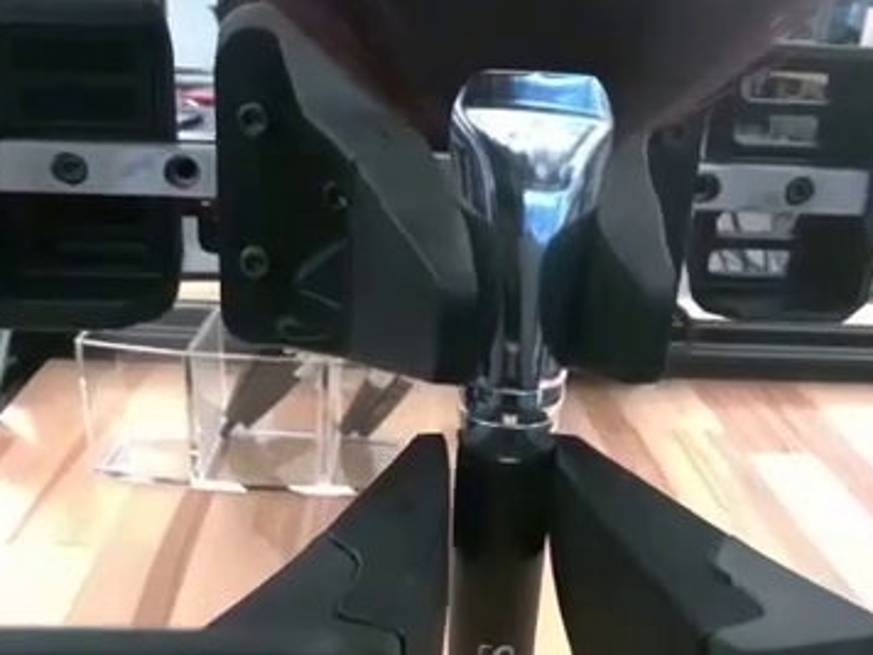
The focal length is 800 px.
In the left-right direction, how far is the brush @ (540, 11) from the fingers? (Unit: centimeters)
right: 0.4 centimetres
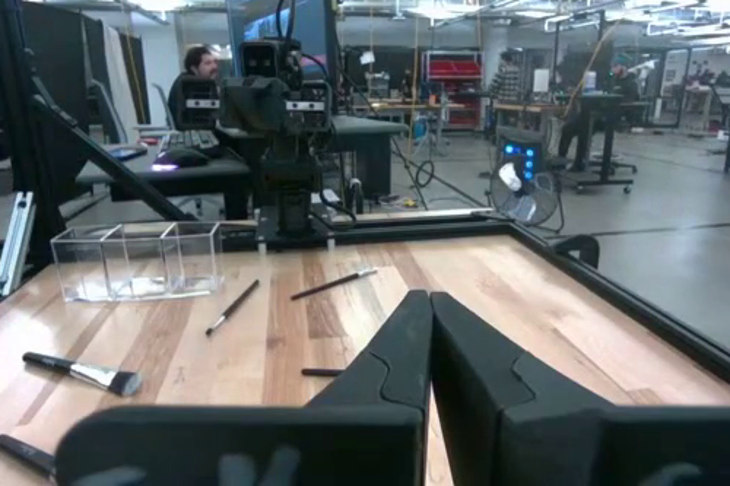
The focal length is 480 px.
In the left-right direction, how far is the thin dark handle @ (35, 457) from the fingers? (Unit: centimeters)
left: 24.6 centimetres
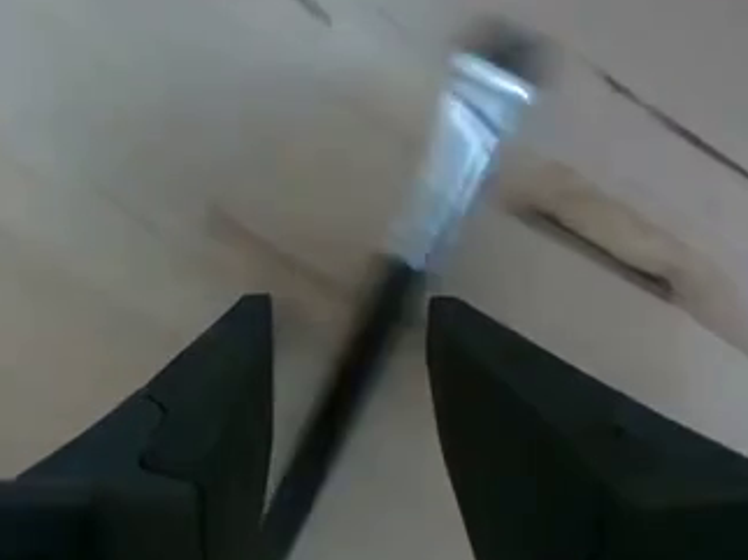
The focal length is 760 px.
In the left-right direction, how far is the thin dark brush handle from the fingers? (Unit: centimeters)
right: 0.4 centimetres
